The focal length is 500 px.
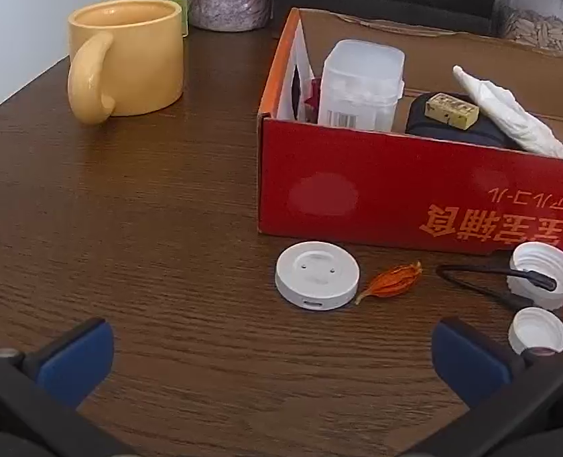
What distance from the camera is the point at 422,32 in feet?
1.320

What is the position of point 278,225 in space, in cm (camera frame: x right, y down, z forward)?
(-0.2, -0.2, 26.7)

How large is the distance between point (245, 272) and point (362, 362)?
76 millimetres

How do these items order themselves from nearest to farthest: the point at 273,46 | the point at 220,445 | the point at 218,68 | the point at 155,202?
the point at 220,445
the point at 155,202
the point at 218,68
the point at 273,46

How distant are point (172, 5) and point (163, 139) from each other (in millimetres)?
129

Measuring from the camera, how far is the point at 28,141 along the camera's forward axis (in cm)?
34.5

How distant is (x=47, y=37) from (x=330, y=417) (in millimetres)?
774

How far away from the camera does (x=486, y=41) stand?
40.1cm

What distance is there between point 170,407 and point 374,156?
5.69 inches

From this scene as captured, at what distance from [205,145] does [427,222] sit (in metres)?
0.171

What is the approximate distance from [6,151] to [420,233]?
0.295 meters

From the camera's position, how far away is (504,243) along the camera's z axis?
0.260 metres

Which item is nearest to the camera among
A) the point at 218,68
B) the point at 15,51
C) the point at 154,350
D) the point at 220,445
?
the point at 220,445

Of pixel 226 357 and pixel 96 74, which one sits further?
pixel 96 74

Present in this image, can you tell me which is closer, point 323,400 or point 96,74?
point 323,400

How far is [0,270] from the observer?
0.237m

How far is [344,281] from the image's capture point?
23.5 cm

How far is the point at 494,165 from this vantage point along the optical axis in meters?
0.228

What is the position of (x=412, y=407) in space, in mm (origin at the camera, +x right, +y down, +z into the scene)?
(54, 74, 193)

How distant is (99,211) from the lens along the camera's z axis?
0.929 feet

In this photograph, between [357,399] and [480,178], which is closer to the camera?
[357,399]

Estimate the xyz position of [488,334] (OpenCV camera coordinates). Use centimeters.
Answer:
(10.0, 5.2, 22.4)

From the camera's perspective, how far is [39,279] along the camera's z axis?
234 millimetres
